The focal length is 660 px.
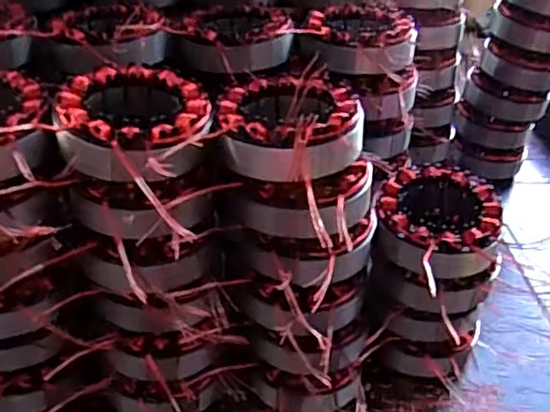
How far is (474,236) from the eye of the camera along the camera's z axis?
16.54 inches

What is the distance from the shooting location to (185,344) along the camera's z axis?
16.87 inches

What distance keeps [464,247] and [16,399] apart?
315mm

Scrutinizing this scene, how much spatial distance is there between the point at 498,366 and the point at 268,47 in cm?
30.8

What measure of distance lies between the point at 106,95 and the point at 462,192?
0.824ft

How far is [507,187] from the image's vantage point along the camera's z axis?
75.8 centimetres

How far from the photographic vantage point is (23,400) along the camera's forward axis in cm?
45.1

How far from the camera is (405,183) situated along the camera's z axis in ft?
1.52

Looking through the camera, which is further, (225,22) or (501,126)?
(501,126)

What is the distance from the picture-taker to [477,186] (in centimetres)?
45.8

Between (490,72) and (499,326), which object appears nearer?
(499,326)

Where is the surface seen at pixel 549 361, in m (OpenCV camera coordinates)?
(0.222, 0.126, 0.527)

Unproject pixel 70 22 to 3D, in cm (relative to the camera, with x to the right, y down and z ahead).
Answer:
(-15.4, -13.9, 49.8)

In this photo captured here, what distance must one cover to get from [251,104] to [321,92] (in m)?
0.04

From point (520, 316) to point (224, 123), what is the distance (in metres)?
0.34

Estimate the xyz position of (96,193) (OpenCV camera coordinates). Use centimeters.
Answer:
(-10.0, -0.7, 37.2)

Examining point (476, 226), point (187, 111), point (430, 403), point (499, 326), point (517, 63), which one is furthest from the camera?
point (517, 63)

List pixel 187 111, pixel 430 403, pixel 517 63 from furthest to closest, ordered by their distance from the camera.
pixel 517 63 → pixel 430 403 → pixel 187 111

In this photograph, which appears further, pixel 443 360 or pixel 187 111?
pixel 443 360

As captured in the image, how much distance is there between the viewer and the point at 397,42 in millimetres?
486

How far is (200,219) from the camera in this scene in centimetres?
40.2

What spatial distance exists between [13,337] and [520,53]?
1.732ft

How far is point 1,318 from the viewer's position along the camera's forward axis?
0.41 meters
